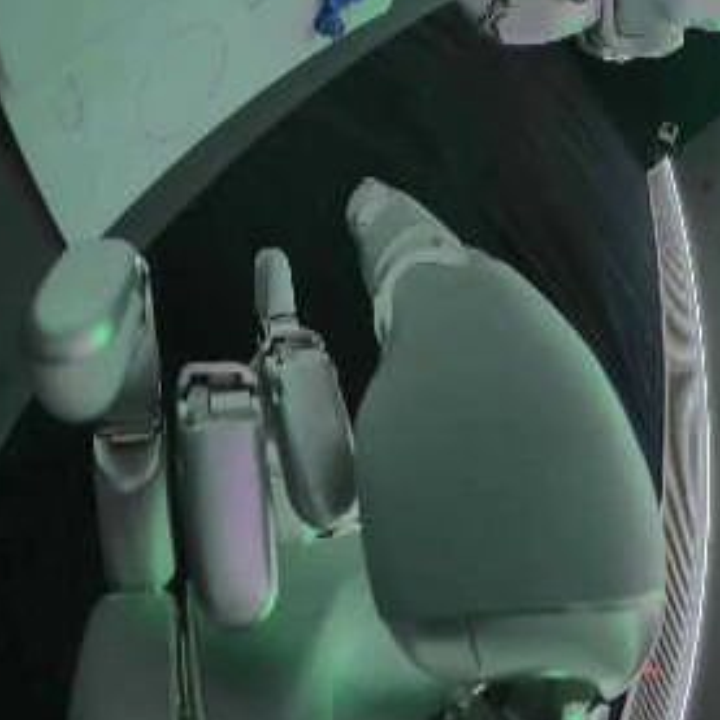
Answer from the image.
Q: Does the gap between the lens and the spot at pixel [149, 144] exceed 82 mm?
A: yes
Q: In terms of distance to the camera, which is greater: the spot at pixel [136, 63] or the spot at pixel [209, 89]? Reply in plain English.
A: That would be the spot at pixel [209, 89].
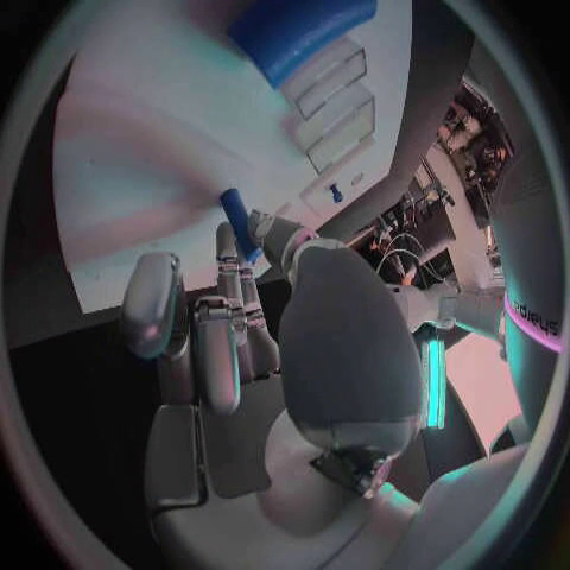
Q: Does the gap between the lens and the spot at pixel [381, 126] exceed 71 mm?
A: yes
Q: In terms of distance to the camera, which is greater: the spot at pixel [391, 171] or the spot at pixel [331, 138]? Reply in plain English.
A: That would be the spot at pixel [391, 171].
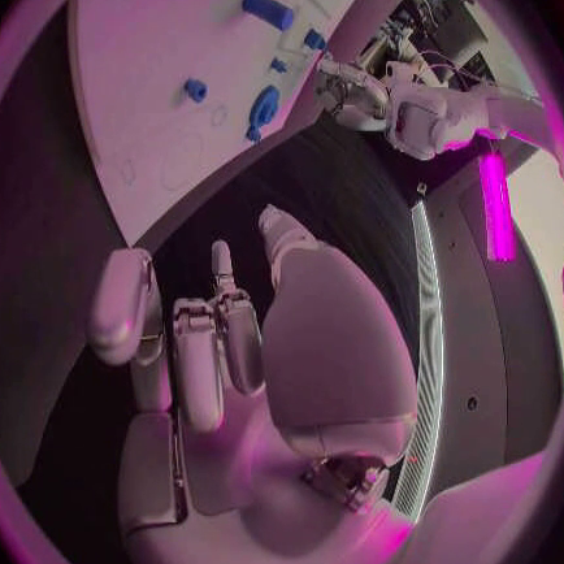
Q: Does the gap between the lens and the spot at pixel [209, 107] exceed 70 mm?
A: yes
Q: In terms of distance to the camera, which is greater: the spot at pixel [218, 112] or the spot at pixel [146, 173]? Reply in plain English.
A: That would be the spot at pixel [218, 112].
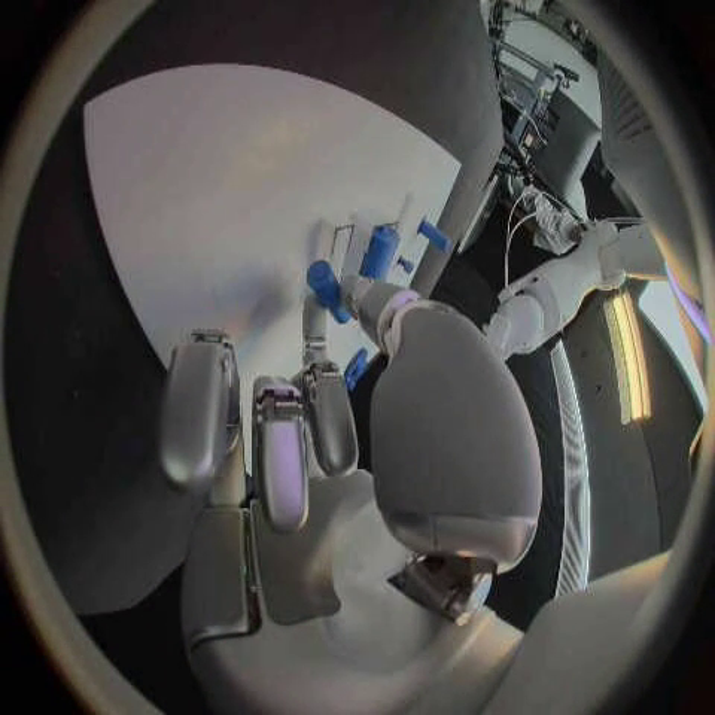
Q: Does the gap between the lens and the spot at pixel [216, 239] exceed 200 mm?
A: no
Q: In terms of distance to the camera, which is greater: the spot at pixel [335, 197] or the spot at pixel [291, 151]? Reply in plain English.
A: That would be the spot at pixel [335, 197].
